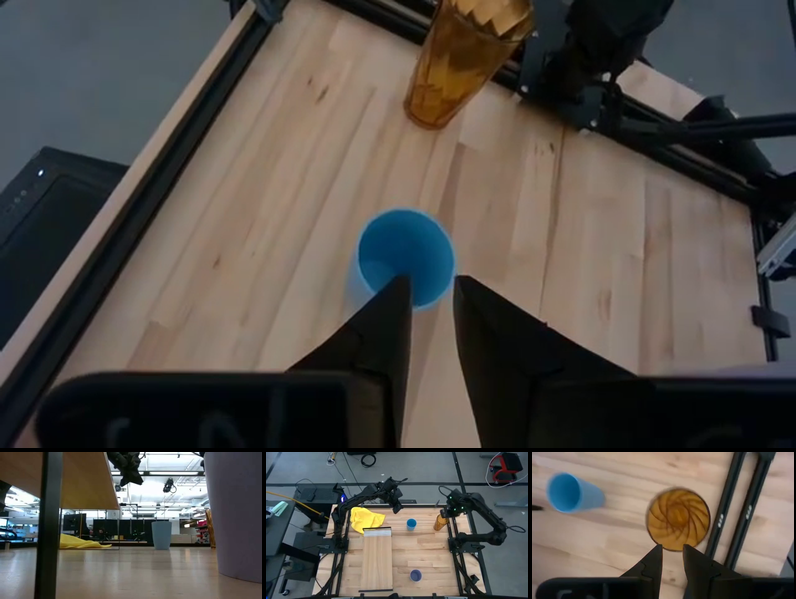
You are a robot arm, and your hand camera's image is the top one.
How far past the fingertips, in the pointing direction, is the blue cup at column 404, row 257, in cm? 24.6 cm
